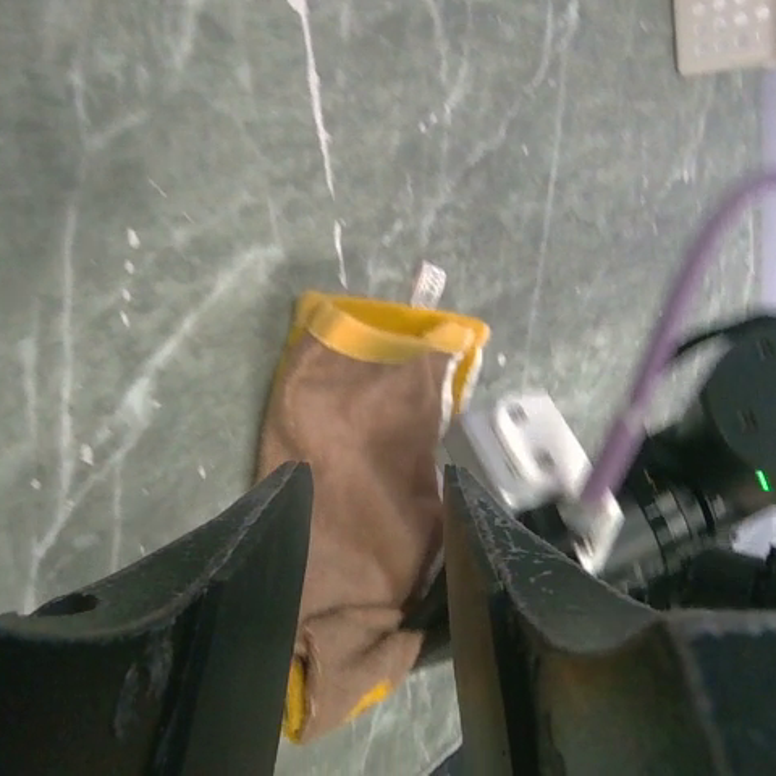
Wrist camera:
The distance between the lens and the brown towel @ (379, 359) is 324 mm.
